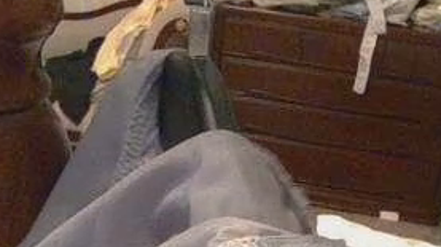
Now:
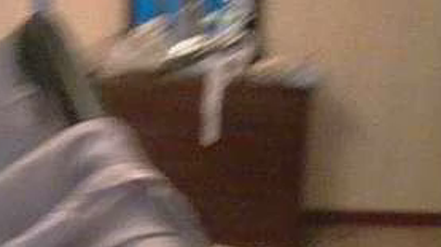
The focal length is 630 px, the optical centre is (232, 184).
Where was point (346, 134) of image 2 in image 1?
out of view
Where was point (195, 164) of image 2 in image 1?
[339, 113]
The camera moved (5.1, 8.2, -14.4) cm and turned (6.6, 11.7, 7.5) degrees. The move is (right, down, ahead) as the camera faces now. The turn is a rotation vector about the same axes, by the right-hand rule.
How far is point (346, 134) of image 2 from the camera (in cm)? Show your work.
Match in image 1: out of view, so can't triangulate
Depth by eye ≈ 362.7 cm
